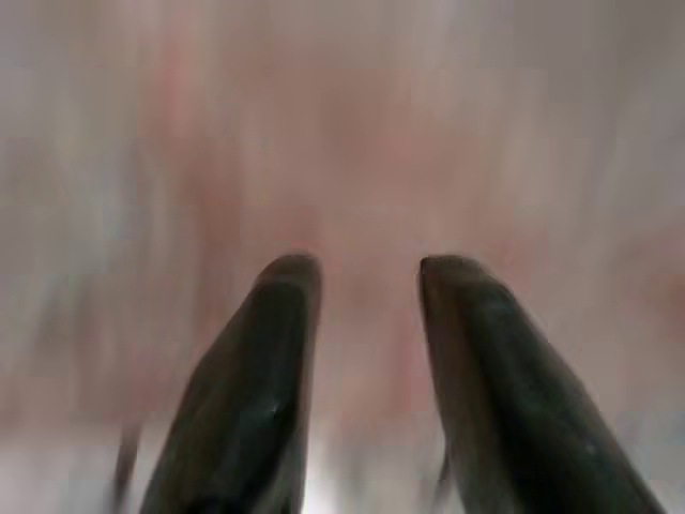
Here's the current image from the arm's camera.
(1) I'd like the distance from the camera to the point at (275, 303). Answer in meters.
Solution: about 0.066 meters
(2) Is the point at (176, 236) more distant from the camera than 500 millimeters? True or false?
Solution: false
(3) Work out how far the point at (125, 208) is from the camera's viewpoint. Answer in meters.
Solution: about 0.179 meters
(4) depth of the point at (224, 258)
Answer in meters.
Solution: about 0.207 meters
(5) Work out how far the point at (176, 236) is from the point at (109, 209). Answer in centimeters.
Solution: about 2.9 centimeters
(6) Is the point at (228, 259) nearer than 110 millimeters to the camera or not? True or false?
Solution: false
